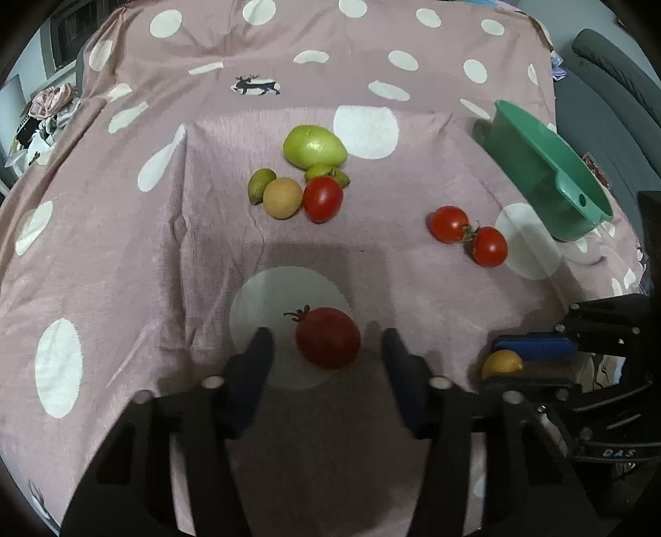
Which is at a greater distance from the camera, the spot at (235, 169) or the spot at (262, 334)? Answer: the spot at (235, 169)
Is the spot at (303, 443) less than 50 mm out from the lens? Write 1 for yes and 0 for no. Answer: 0
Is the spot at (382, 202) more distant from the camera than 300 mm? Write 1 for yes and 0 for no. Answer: 0
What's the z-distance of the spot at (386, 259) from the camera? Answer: 161 mm
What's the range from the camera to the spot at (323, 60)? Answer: 348 mm
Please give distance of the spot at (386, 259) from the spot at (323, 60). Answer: 423 mm
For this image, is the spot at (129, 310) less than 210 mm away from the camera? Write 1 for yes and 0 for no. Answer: 1
